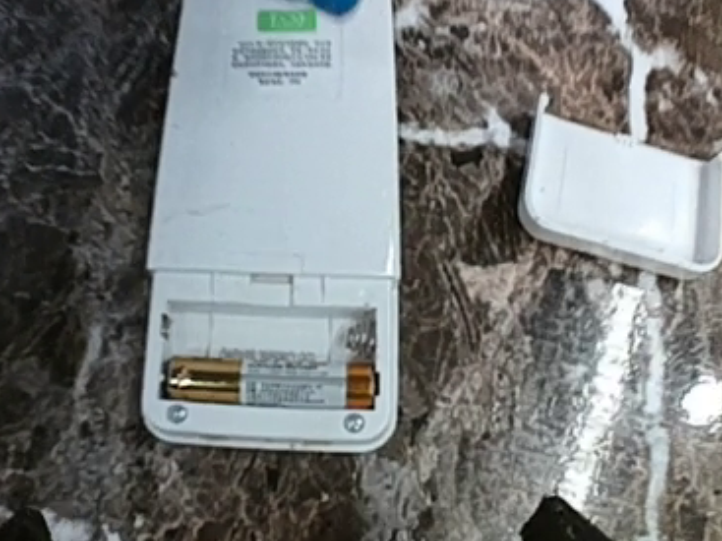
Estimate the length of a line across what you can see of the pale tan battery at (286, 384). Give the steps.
Actual span ≈ 4.3 cm
Endpoints: (166, 380), (376, 387)
Span in the image = √((376 - 166)² + (387 - 380)²) = 210 px
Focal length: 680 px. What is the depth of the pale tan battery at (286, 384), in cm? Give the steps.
Distance from the camera = focal length × actual span / span in the image = 680 × 4.3 / 210 = 13.9 cm
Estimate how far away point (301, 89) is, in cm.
15.8
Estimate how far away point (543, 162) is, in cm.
16.1
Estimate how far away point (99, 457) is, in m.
0.14
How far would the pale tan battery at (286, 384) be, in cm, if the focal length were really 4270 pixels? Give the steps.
Distance from the camera = focal length × actual span / span in the image = 4270 × 4.3 / 210 = 87.4 cm
